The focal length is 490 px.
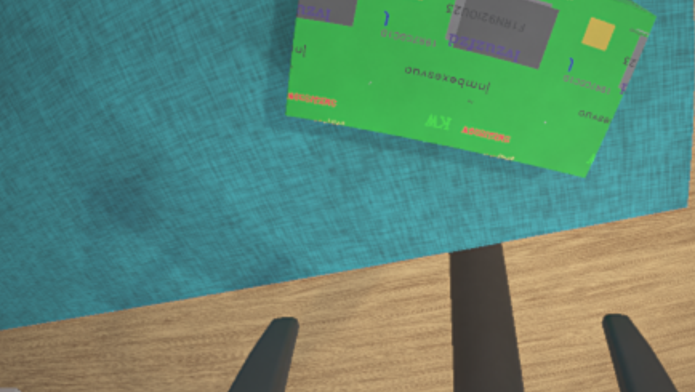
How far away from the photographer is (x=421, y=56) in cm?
27.0

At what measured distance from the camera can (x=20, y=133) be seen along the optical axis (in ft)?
1.29

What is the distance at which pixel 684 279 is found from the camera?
1213 millimetres

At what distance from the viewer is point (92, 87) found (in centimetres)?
35.7

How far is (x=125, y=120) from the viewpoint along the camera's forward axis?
0.37 m

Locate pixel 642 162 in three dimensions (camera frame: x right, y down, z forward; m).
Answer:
(0.222, -0.030, 0.326)

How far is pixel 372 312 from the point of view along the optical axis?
1450 mm

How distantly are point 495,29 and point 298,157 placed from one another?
0.18 metres

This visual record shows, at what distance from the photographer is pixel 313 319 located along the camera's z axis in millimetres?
1502

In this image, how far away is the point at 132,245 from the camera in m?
0.45

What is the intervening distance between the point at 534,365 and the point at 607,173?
1.39m

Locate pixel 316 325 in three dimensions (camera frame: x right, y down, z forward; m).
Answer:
(-0.105, 0.405, 1.518)

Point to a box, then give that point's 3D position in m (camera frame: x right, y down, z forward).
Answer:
(458, 47), at (0.060, -0.084, 0.263)
